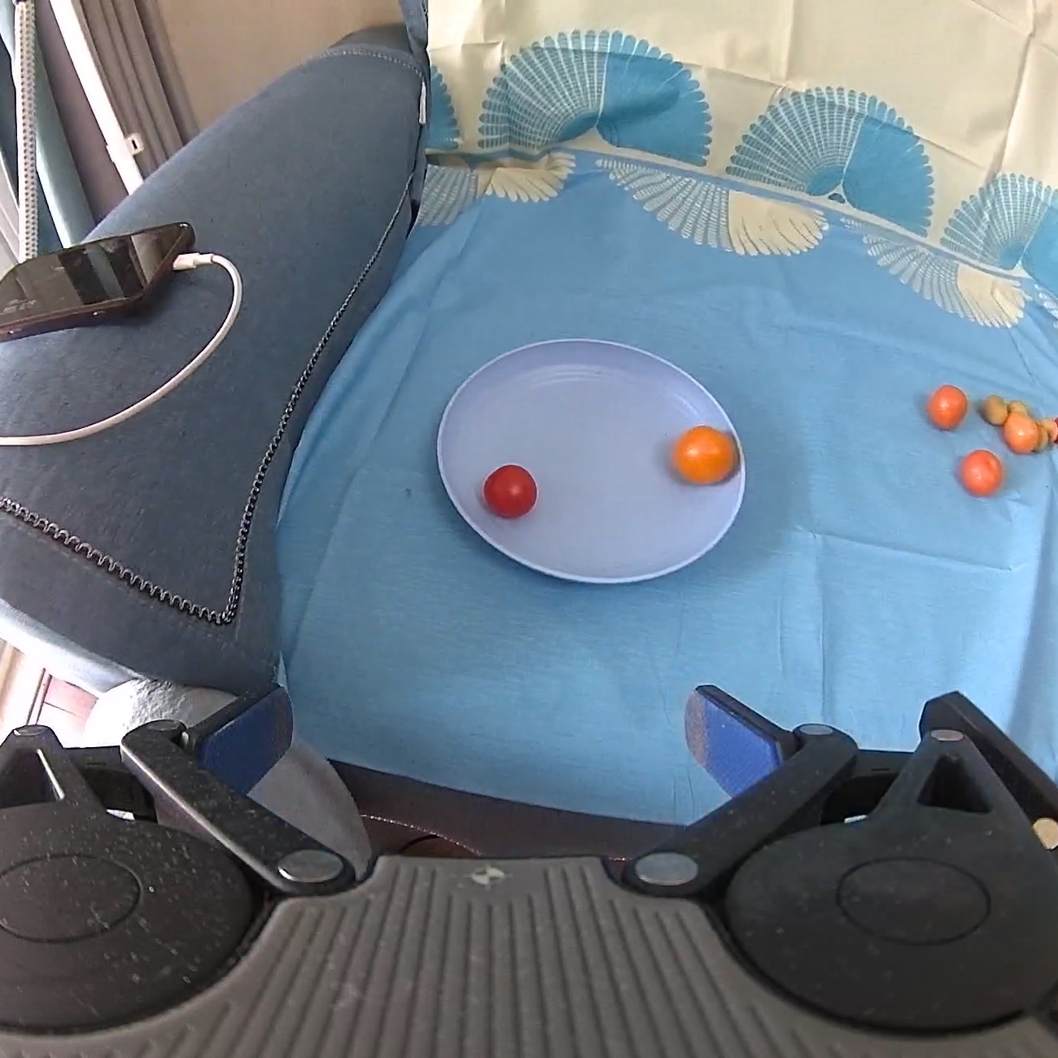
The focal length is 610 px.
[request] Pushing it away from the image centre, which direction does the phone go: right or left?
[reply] left
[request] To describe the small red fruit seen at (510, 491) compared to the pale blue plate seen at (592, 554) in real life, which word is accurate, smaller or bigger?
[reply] smaller
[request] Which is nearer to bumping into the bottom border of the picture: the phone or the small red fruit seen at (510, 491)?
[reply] the small red fruit
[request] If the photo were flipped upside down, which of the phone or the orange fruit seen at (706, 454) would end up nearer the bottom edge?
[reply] the phone
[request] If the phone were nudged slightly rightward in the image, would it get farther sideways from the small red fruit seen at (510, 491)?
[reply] no
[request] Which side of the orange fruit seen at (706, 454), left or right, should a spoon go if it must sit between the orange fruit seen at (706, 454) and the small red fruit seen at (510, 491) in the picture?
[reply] left
